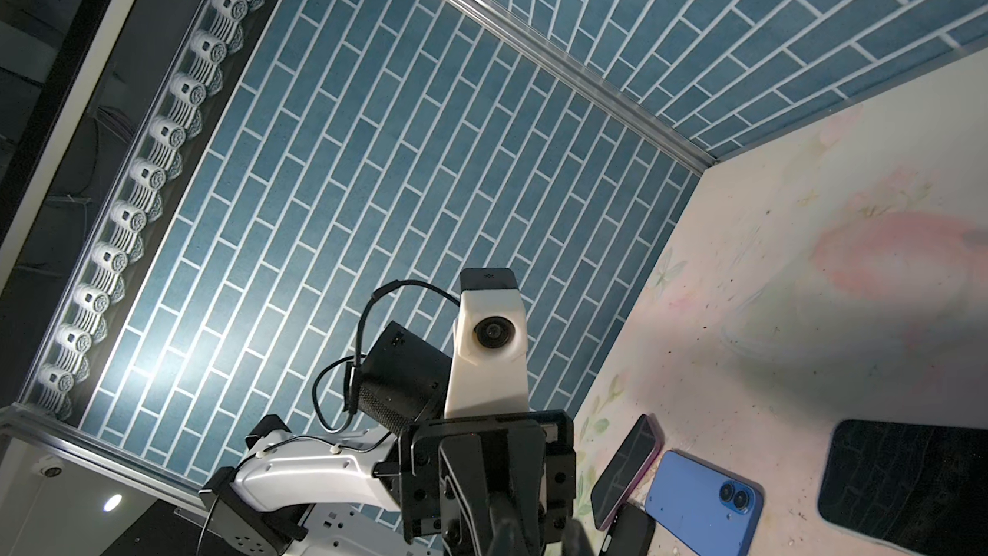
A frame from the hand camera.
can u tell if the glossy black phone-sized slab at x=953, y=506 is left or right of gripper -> Right, as far as I can tell.
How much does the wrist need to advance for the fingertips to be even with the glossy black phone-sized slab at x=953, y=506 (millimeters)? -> 86 millimeters ahead.
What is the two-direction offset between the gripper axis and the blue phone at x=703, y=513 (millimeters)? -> Aligning the claw with the blue phone at x=703, y=513 in the gripper frame takes 159 millimeters to the right and 238 millimeters down.
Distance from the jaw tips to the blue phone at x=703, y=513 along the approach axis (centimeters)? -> Roughly 19.3 centimeters ahead of the tips.
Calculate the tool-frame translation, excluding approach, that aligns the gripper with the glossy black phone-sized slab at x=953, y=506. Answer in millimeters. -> Move 230 millimeters to the right and 98 millimeters down.
